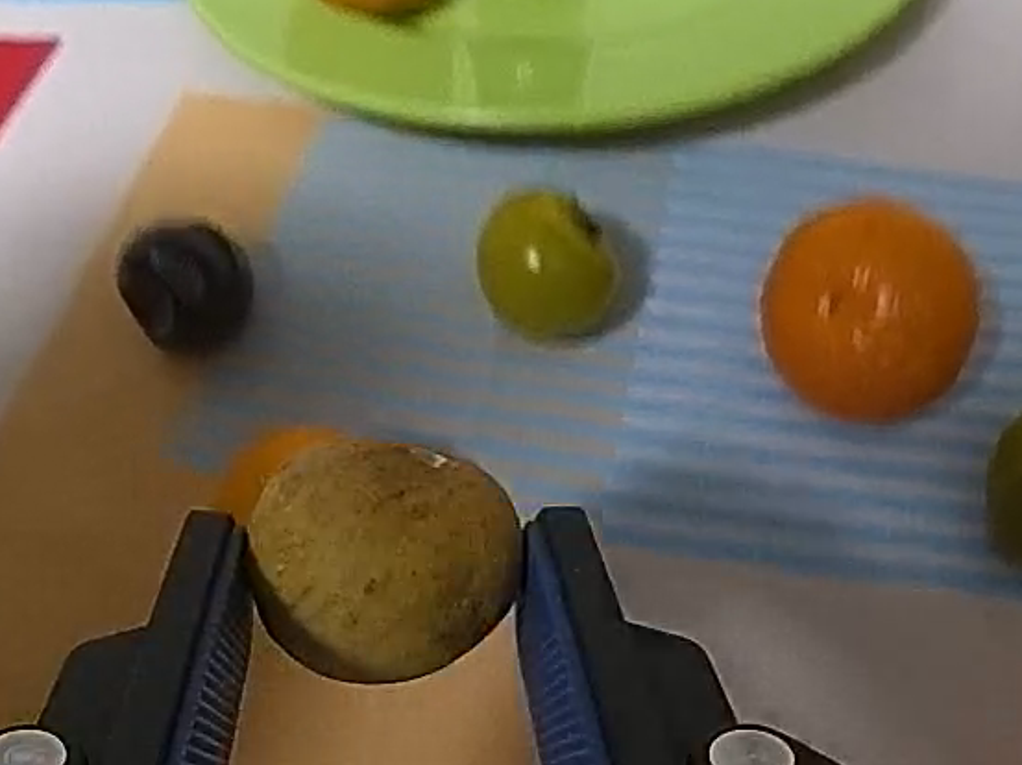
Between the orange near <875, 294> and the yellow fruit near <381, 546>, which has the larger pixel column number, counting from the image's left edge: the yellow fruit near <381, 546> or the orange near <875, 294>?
the orange

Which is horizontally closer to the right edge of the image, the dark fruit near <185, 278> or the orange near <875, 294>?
the orange

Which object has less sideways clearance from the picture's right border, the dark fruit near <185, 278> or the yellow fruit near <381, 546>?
the yellow fruit

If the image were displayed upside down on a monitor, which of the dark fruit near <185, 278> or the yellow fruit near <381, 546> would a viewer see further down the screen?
the dark fruit

